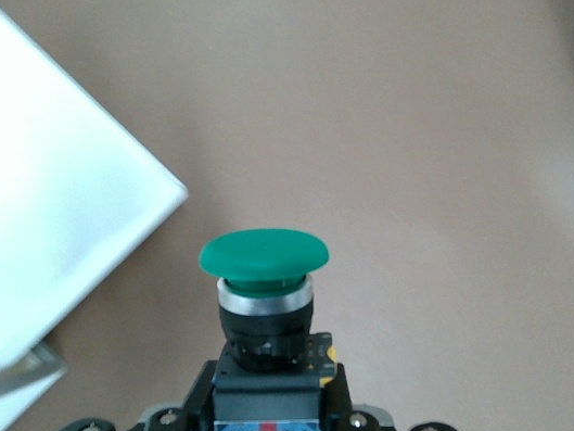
Is the spot at pixel (279, 330) farther from the camera than the spot at pixel (168, 0), or is it the other way around? Return JSON.

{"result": "spot at pixel (168, 0)"}

What distance is there between the spot at pixel (181, 96) and the spot at pixel (279, 330), in centimeters? Round it. Return JSON.

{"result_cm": 33}

Compute the depth of the spot at pixel (93, 389) in camera coordinates. (Unit: centimeters) Round it. Return JSON.

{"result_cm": 37}

The spot at pixel (379, 200) — depth, in centimeters? Round it. Return JSON.

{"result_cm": 39}

Depth of the spot at pixel (181, 96) from the viewer, in centimeters? Round it. Return JSON.

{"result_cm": 40}

Need depth of the spot at pixel (397, 331) from the camera. (Unit: centimeters) Round it. Return JSON.

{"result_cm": 38}

Work out how far the spot at pixel (445, 122) is from the camera's viewpoint. (Unit: centimeters) Round it. Return JSON.

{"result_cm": 41}

